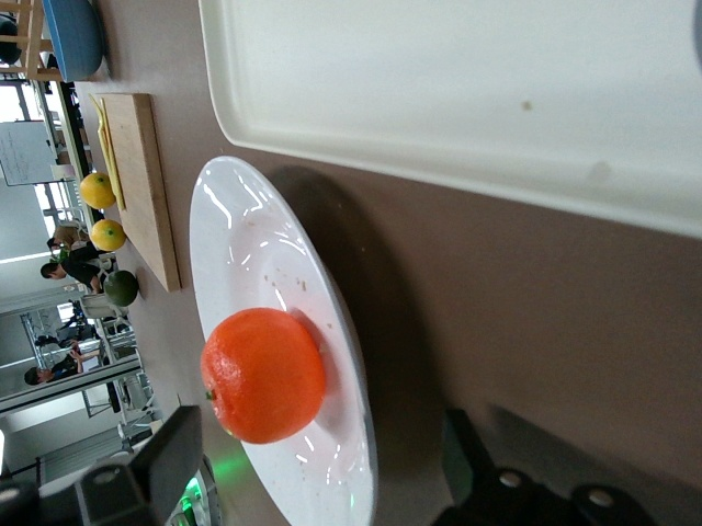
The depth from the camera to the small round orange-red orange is 0.22 metres.
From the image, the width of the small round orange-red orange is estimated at 0.06 metres.
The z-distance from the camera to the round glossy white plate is 0.28 metres.
